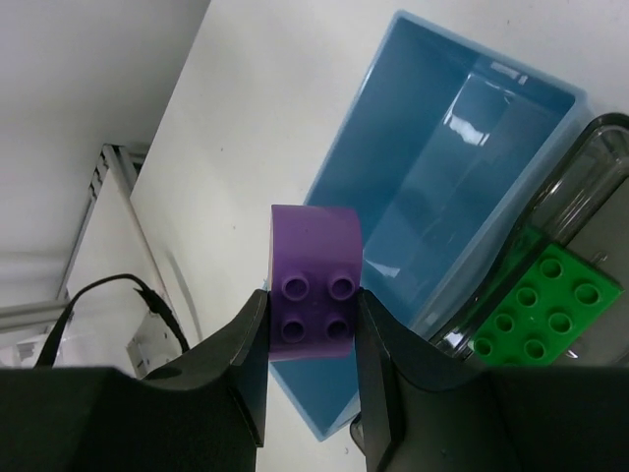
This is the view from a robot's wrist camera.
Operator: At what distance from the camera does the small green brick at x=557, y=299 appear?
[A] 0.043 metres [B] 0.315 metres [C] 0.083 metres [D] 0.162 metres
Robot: D
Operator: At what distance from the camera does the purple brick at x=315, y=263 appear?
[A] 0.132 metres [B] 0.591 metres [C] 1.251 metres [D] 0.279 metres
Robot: A
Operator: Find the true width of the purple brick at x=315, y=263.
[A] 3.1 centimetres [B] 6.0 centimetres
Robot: A
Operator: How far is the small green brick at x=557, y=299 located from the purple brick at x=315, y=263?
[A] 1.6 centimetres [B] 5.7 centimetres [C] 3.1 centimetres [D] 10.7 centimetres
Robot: D
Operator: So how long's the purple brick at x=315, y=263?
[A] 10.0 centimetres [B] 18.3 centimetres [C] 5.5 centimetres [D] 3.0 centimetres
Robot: C
